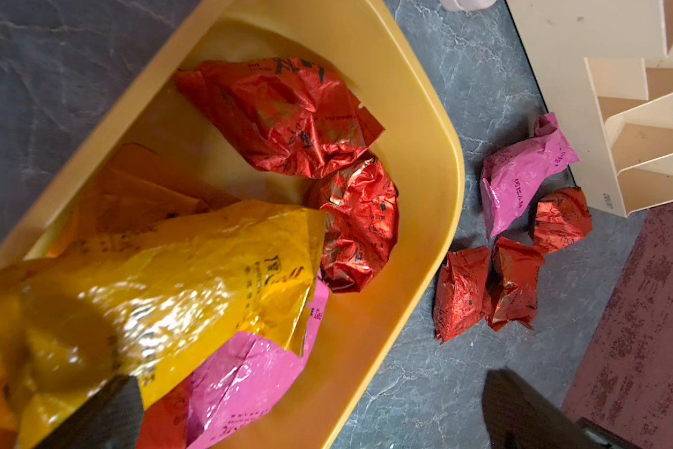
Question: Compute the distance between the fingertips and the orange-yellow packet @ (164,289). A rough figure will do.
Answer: 2 inches

